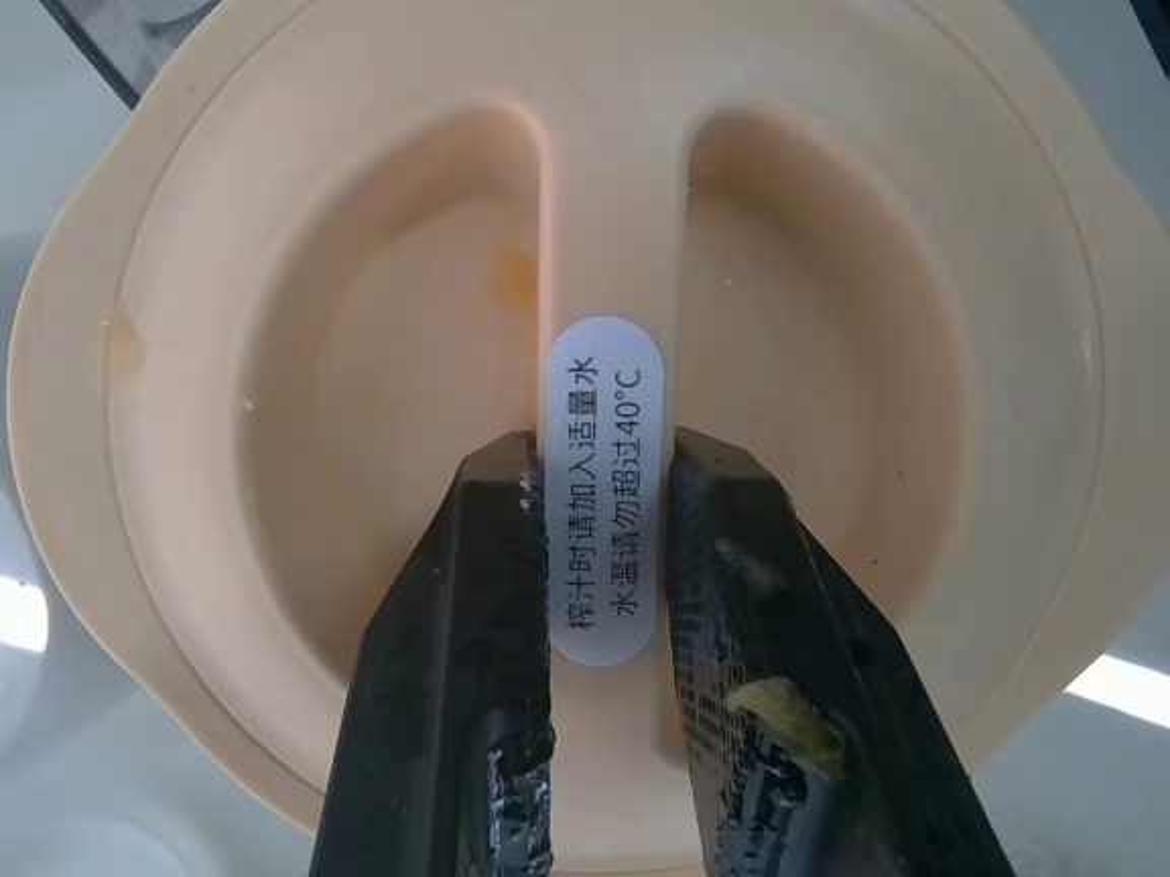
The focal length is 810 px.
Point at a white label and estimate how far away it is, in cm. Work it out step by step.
Position in the image: (602, 492)
Edges: (606, 317), (606, 664)
Apparent size = 664 - 317 = 347 px
Physical size: about 4.1 cm
Depth = focal length * physical size / apparent size = 810 * 4.1 / 347 = 9.6 cm
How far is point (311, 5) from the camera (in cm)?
9.3
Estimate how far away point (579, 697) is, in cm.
9.6
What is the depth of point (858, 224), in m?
0.098
